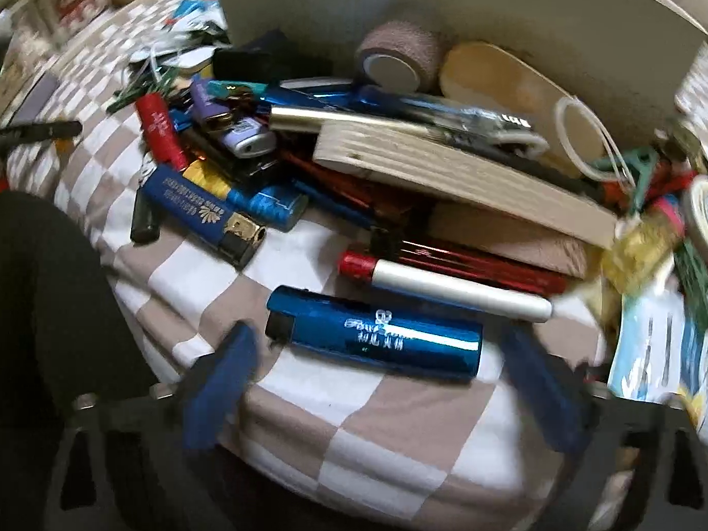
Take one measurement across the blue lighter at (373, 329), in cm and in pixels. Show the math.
Physical size ~ 2.0 cm
Endpoints: (367, 364), (378, 308)
Apparent size = sqrt((378 - 367)**2 + (364 - 308)**2) = 57 px
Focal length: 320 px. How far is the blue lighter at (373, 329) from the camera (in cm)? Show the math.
Distance from the camera = focal length * physical size / apparent size = 320 * 2.0 / 57 = 11.2 cm
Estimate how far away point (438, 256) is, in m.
0.117
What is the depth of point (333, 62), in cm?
17.7
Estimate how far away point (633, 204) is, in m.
0.109
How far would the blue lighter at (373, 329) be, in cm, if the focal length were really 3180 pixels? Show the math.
Distance from the camera = focal length * physical size / apparent size = 3180 * 2.0 / 57 = 111.6 cm
